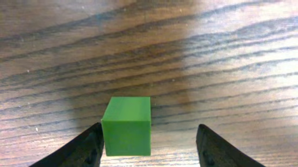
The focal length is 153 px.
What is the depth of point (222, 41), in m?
0.09
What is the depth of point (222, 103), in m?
0.11
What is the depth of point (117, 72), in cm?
9.6
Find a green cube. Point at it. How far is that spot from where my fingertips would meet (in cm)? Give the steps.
Where the fingertips would meet: at (148, 131), depth ~ 9.9 cm
Green cube: at (126, 126), depth ~ 7.8 cm
Ahead = object depth - fingertip depth = 7.8 - 9.9 = -2.1 cm
Right of the fingertips ~ -1.1 cm
Down from the fingertips ~ -0.9 cm
Total distance = sqrt(ahead**2 + right**2 + down**2) = sqrt((-2.1)**2 + (-1.1)**2 + (-0.9)**2) = 2.5 cm
